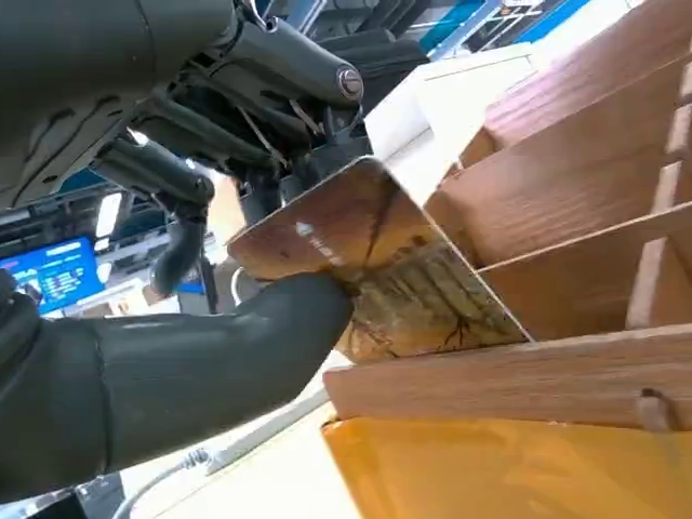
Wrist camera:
<question>Pick the nearer of the spot at pixel 585,195 and the spot at pixel 478,229.</question>
<answer>spot at pixel 585,195</answer>
<question>Depth estimate for the spot at pixel 654,97, please. Answer in inches. Number only.</question>
<answer>6.1</answer>
<question>I want to know how far the spot at pixel 513,60 is from the camera. Answer in inches. Number only.</question>
<answer>21.6</answer>
